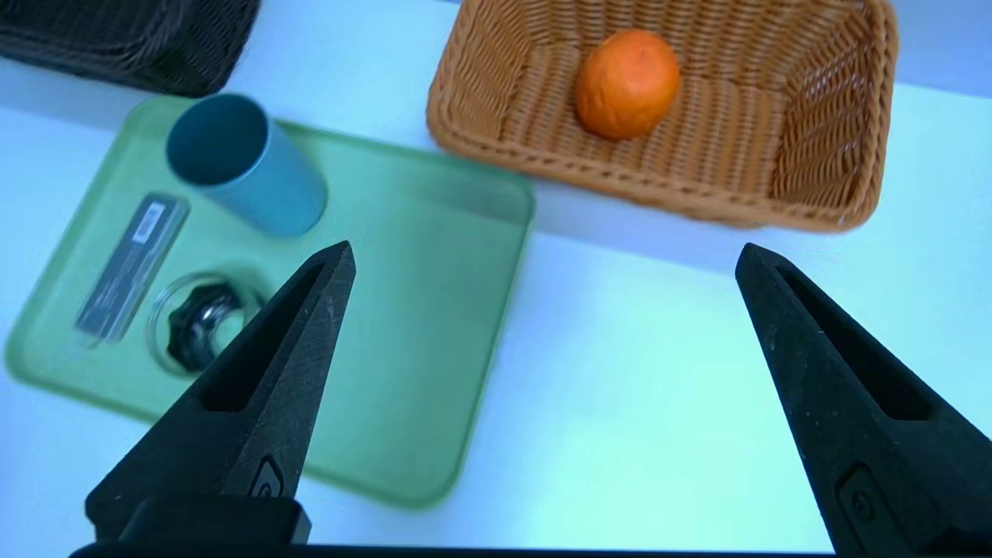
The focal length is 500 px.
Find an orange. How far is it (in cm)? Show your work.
Pixel: (626, 82)
Opposite edges: (575, 84), (679, 84)
Size in the image = 679 − 575 = 104 px
Real size ≈ 7.3 cm
Distance = focal length × real size / size in the image = 500 × 7.3 / 104 = 35.1 cm
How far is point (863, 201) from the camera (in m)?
0.301
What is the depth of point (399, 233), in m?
0.409
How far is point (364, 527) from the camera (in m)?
0.349
